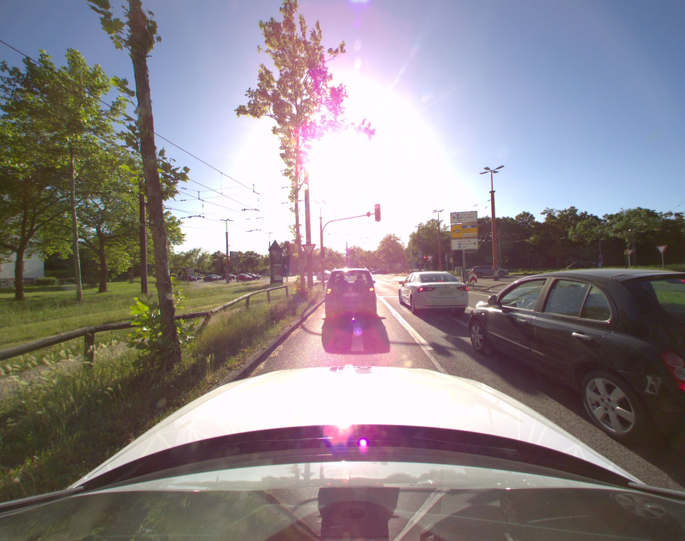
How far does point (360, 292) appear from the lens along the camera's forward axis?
26.6 feet

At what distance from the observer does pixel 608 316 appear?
2500 millimetres

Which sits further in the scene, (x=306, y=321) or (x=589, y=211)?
(x=589, y=211)

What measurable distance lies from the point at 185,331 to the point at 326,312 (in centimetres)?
501

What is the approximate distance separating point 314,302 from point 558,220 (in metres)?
72.2

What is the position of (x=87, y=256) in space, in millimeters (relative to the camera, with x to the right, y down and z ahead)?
(-35852, -1705, 35419)

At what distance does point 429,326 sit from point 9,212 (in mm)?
35087

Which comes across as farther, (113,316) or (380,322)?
(113,316)

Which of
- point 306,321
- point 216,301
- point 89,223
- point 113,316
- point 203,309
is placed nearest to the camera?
point 203,309

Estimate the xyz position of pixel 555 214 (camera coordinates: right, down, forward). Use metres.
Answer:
(49.77, -12.74, 61.21)

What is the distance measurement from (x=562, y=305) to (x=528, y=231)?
68.8 m

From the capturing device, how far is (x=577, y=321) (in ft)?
8.95

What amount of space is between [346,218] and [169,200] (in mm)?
14369

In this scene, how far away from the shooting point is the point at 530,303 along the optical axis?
3.49 m

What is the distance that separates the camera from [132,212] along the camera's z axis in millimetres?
23587

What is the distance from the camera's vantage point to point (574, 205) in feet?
200

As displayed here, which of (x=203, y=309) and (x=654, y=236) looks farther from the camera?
(x=654, y=236)

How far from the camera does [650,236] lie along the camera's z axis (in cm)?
5288

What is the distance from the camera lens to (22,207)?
22606 mm

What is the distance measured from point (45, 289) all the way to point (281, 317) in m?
40.7

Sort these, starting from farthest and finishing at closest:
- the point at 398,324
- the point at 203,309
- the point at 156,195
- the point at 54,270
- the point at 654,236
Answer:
1. the point at 54,270
2. the point at 654,236
3. the point at 398,324
4. the point at 203,309
5. the point at 156,195

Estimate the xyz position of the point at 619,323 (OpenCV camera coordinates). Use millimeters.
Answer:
(2462, 484, 2317)

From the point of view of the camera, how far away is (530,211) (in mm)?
65755
